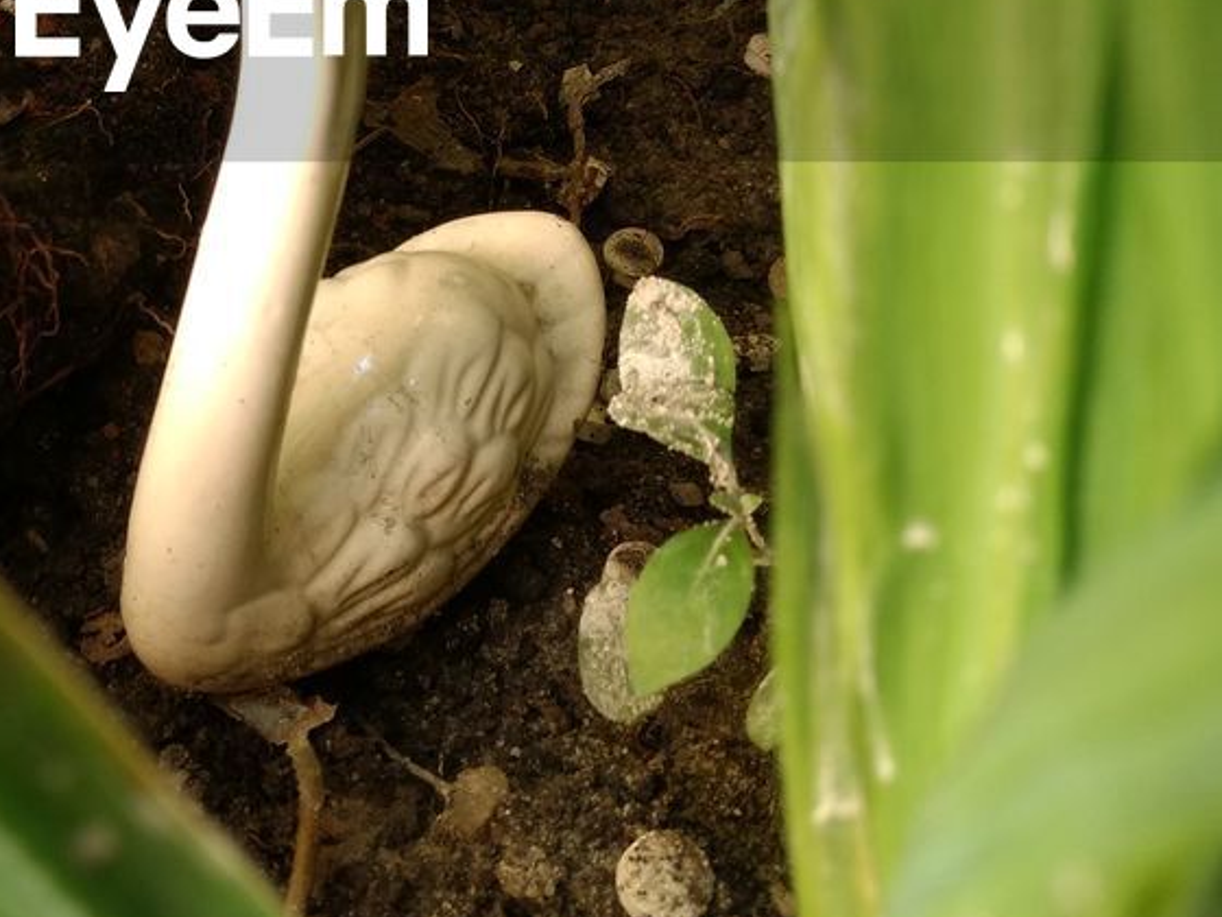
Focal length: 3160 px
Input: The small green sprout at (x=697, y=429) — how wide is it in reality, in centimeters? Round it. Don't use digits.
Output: Three centimetres.
